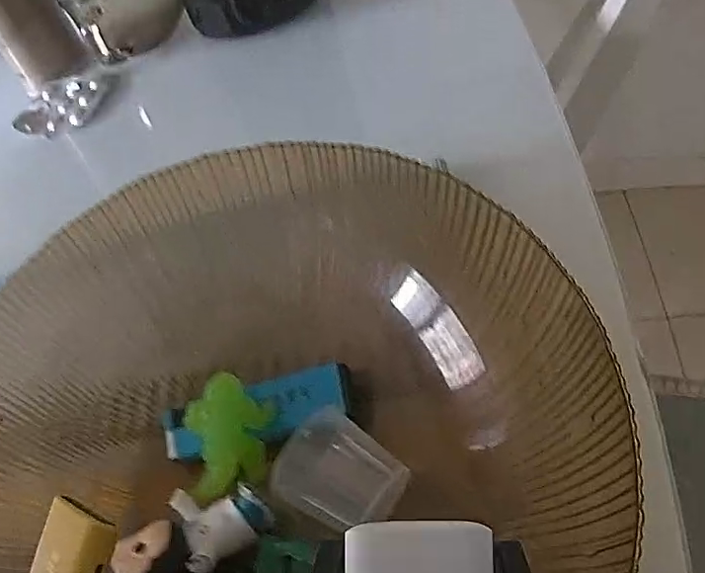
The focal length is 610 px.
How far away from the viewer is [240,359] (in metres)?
0.263

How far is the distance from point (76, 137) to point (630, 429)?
1.446 feet

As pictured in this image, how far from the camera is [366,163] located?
221 mm

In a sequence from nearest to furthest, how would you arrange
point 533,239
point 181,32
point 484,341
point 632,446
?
point 632,446
point 533,239
point 484,341
point 181,32

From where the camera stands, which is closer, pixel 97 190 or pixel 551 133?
pixel 551 133

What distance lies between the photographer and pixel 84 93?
0.465 meters

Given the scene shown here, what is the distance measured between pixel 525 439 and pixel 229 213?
0.483 feet

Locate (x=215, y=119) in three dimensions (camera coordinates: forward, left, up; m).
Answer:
(0.393, 0.092, 0.114)

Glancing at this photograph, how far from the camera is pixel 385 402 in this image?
235mm

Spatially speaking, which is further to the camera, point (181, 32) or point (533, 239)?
point (181, 32)

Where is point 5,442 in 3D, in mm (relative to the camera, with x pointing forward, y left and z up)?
(232, 155, -60)

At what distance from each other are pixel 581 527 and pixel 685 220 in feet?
3.998

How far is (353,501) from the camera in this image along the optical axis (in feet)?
0.623

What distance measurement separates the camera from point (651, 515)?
0.190m

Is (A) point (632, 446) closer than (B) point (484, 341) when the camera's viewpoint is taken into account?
Yes

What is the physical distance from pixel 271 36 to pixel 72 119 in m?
0.171

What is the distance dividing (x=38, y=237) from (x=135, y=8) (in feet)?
0.665

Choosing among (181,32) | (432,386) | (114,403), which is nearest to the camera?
(432,386)

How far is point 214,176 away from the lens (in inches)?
9.58

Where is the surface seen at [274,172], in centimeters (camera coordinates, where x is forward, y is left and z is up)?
(23.9, 3.1, 4.6)

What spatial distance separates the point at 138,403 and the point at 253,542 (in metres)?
0.097

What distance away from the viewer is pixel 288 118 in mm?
373

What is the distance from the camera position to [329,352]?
0.249 metres
